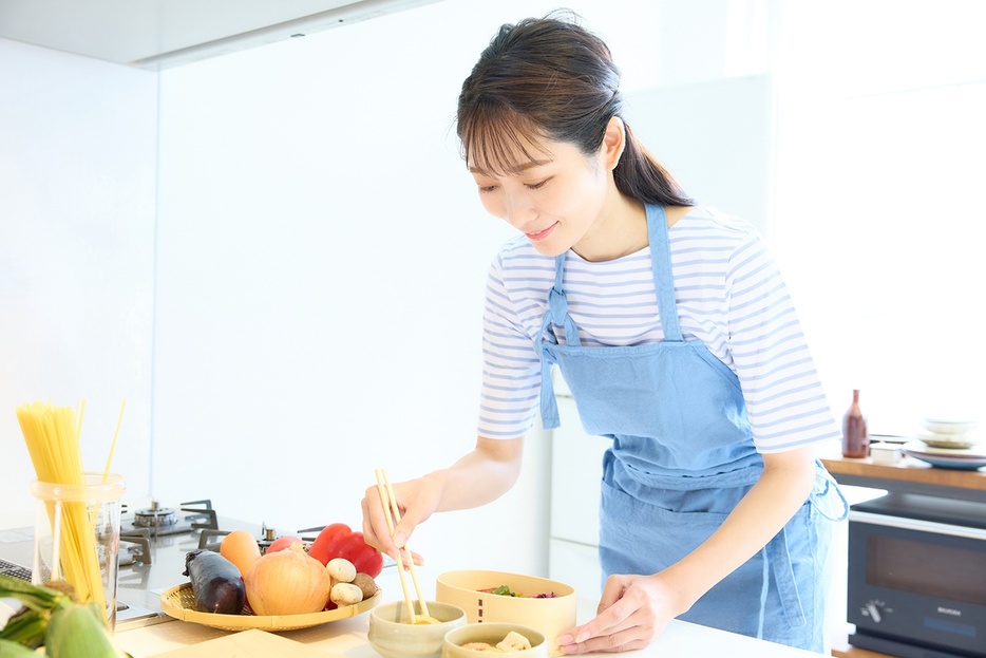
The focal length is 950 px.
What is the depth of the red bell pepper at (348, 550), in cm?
113.6
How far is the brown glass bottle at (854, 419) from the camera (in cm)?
257.2
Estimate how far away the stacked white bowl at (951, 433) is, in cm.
238.5
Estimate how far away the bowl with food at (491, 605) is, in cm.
97.8
